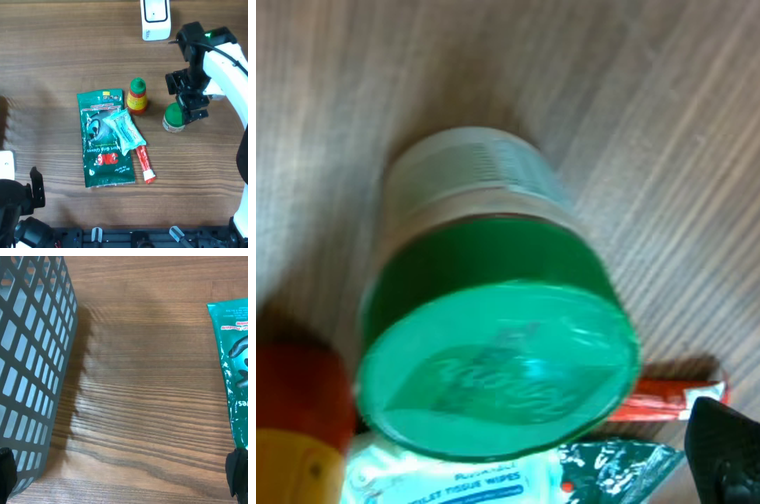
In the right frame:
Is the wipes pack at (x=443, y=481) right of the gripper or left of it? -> left
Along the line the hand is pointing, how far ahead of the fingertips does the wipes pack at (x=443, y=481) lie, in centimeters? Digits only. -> 9
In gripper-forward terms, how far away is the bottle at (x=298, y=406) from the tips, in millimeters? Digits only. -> 61
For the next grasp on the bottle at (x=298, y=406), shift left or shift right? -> left
